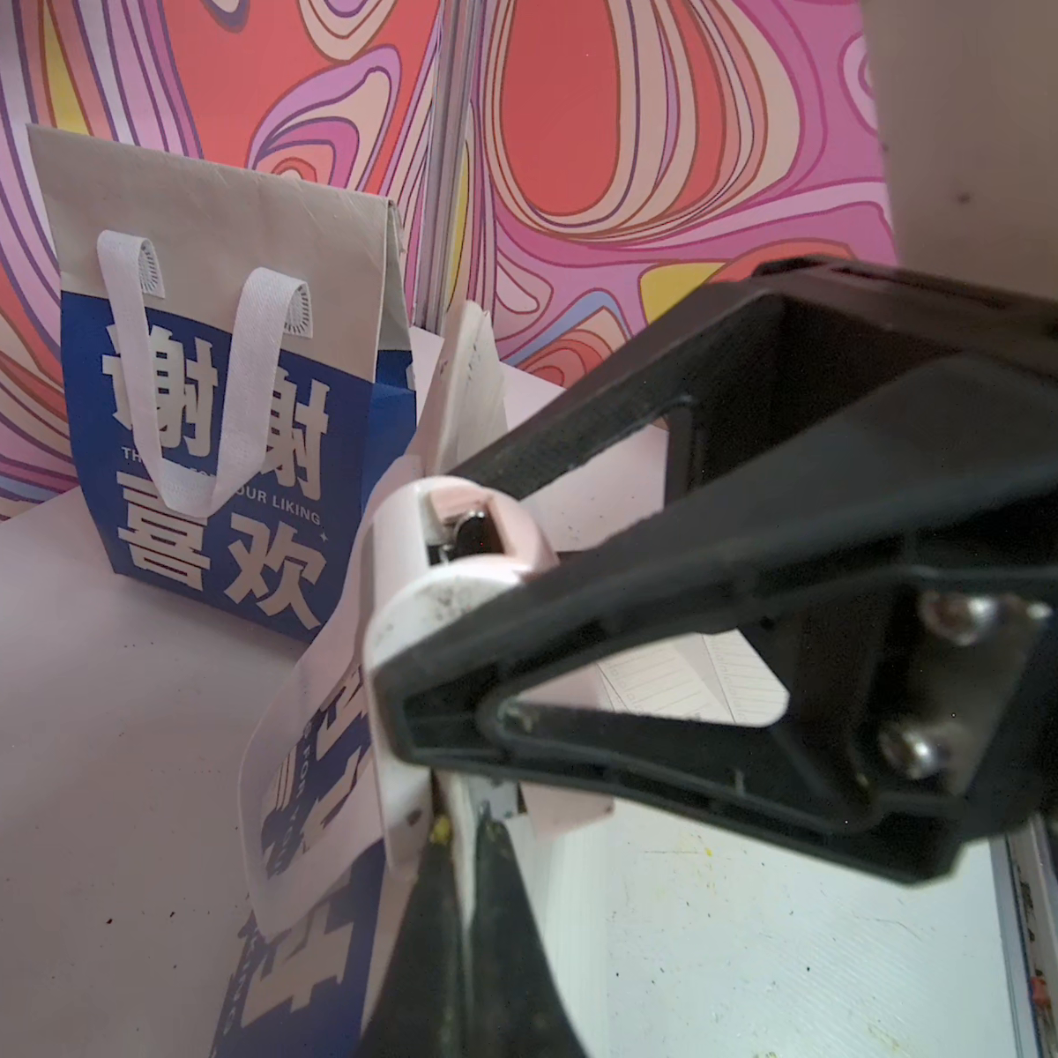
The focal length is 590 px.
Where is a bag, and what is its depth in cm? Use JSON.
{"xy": [234, 314], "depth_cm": 30.7}
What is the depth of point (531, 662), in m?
0.082
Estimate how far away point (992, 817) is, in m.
0.083
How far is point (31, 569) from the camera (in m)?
0.434
